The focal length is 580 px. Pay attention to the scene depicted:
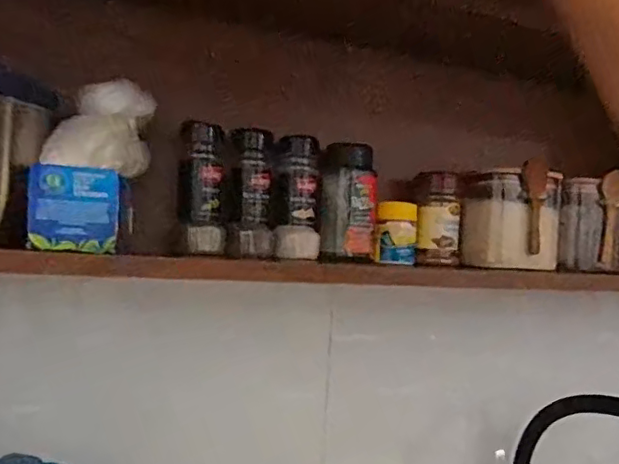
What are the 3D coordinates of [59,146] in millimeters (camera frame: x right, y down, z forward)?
(-185, -63, 462)

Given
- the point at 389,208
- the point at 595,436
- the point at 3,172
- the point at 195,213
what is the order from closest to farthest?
the point at 3,172
the point at 195,213
the point at 389,208
the point at 595,436

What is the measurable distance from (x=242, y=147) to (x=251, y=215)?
6.5cm

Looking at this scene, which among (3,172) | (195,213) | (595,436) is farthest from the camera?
(595,436)

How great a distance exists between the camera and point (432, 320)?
74.7 centimetres

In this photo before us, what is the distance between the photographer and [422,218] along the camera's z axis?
0.611 meters

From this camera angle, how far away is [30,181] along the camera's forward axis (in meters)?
0.437

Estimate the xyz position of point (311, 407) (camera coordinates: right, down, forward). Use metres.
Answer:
(0.003, 0.196, 0.634)

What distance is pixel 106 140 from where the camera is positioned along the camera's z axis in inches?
18.30

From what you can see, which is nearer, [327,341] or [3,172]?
[3,172]

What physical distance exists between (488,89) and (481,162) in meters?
0.078

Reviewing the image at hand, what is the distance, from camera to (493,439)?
749mm

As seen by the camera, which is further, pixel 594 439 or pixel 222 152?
pixel 594 439

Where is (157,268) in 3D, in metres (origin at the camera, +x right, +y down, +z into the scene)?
(-0.115, 0.029, 0.459)

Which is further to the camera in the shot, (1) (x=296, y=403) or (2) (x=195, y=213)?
(1) (x=296, y=403)

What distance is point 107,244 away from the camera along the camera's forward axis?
443 mm

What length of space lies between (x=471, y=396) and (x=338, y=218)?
0.348 m

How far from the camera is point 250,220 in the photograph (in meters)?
0.563

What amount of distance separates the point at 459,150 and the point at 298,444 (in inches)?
14.64

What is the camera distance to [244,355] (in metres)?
0.634

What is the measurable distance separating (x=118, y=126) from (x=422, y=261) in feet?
1.058

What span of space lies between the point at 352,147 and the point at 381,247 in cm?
10.7

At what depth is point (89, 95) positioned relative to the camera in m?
0.494
